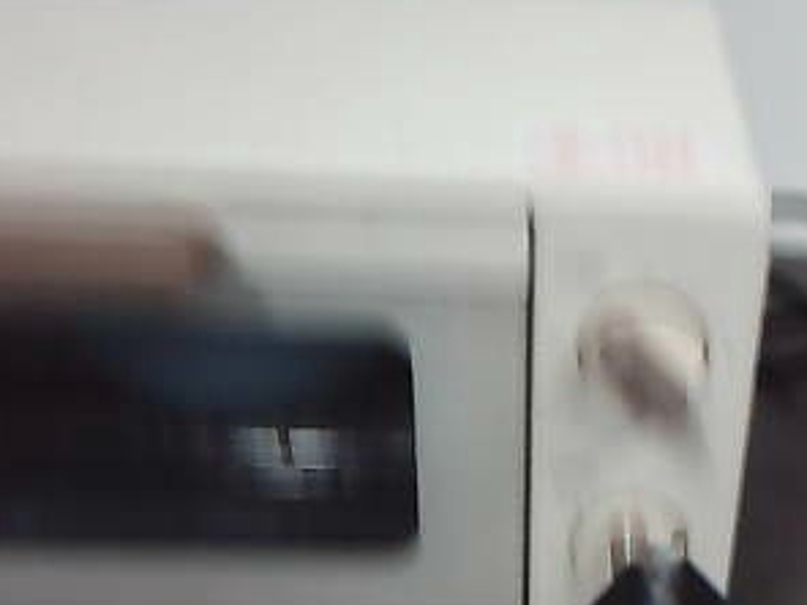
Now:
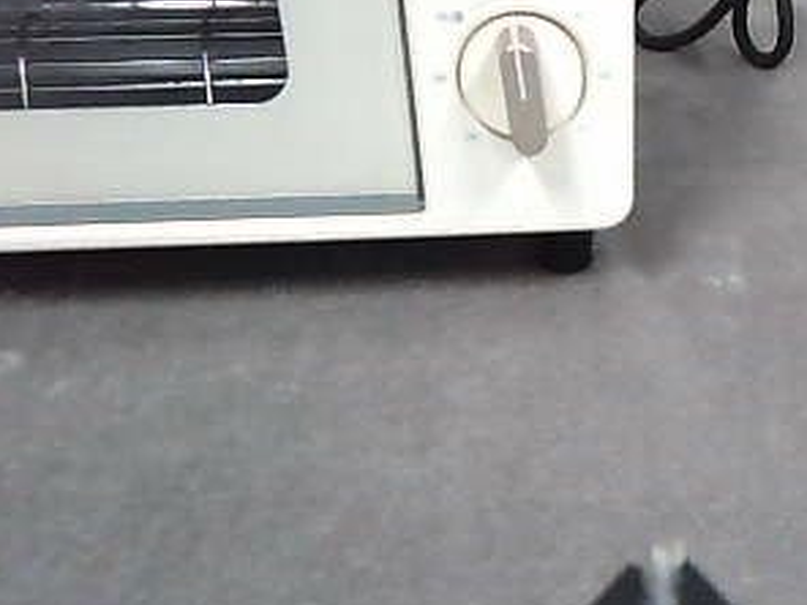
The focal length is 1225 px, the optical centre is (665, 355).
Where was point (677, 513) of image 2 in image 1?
out of view
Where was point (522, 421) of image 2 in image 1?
out of view
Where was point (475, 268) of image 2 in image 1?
out of view
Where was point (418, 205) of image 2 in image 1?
out of view
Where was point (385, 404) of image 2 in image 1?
out of view
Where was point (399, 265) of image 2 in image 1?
out of view
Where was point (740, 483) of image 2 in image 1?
out of view
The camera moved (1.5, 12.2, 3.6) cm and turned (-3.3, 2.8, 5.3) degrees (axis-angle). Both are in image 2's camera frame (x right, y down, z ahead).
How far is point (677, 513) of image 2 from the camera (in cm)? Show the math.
Match in image 1: out of view, so can't triangulate
Depth by eye ≈ 31.7 cm
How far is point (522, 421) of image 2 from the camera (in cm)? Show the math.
Match in image 1: out of view, so can't triangulate
Depth by eye ≈ 34.7 cm
